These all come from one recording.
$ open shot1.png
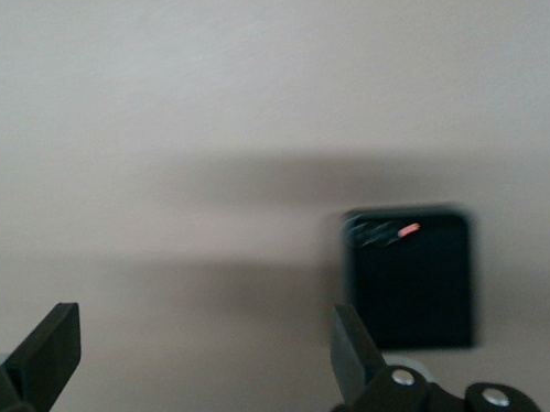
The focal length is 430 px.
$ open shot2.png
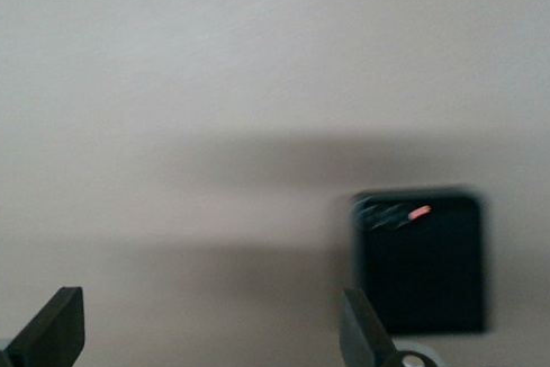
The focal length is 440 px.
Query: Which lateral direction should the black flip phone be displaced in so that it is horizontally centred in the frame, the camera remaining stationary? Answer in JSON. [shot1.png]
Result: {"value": "left"}
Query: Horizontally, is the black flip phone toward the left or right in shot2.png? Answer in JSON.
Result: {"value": "right"}
